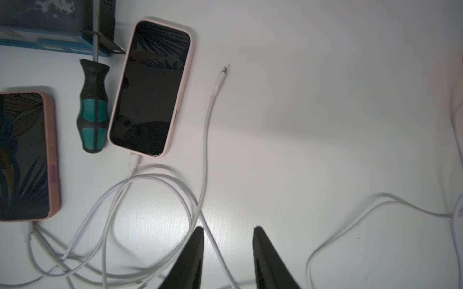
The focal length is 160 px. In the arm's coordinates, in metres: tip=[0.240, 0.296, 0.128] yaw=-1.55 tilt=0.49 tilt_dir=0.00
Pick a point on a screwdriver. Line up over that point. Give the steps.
Screwdriver: pixel (92, 118)
Where the gripper would land: (227, 186)
Error right in the picture ~ -0.152 m
Error up in the picture ~ 0.076 m
Picture right, in the arm's axes = (cos(yaw), sin(yaw)) = (cos(-1.55), sin(-1.55)) = (0.021, -1.000)
Picture up, in the arm's axes = (-sin(yaw), cos(yaw)) = (1.000, 0.021)
Move = error right * picture right + error up * picture up = -0.152 * (0.021, -1.000) + 0.076 * (1.000, 0.021) = (0.073, 0.154) m
Target = tip + move = (0.240, 0.296) + (0.073, 0.154) = (0.313, 0.450) m
Length of the move = sqrt(0.073**2 + 0.154**2) = 0.170 m
Lined up before moving (within 0.02 m)? 0.170 >= 0.02, so no
